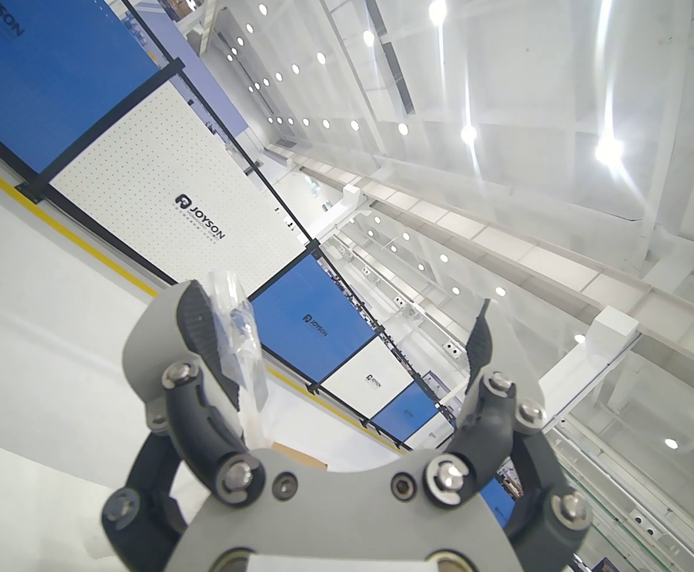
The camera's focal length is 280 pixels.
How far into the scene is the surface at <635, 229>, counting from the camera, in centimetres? around 664 cm
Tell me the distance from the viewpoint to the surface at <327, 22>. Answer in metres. around 9.77 m
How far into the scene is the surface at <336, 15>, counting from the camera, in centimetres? around 927 cm
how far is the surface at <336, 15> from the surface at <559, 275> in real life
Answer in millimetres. around 11131 mm
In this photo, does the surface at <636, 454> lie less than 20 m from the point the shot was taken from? yes
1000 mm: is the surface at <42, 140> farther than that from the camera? yes
